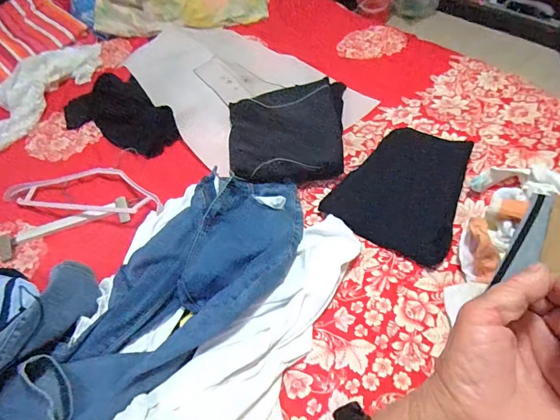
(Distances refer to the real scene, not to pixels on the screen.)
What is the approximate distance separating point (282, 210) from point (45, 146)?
27.40 inches

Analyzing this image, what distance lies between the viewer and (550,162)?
2.481ft

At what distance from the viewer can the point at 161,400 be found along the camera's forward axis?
0.553 metres

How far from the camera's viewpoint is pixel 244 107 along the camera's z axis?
960mm

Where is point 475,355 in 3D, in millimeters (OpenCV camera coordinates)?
(108, 81, 205)

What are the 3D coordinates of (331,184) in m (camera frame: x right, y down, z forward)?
(0.115, -0.057, 0.838)

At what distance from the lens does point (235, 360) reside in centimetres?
57.5

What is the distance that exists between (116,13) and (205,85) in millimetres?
570

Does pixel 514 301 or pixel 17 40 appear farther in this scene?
pixel 17 40

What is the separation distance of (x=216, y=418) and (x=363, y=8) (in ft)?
6.532

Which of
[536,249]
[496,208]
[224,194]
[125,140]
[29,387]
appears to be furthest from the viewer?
[125,140]

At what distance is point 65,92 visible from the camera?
127.9cm

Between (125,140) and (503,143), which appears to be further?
(125,140)

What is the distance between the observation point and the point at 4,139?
3.578ft

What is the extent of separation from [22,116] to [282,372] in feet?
3.453

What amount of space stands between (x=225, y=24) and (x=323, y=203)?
3.021 feet

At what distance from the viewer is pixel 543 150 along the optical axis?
2.567 feet

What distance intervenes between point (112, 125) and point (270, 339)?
76.6cm

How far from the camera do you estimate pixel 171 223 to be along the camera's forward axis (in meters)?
0.730

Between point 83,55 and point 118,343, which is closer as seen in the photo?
point 118,343

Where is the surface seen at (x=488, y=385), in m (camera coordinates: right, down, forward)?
(0.112, 0.095, 0.199)

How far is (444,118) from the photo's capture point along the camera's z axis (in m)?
0.913

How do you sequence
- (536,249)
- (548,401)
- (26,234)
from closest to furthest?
(548,401) → (536,249) → (26,234)
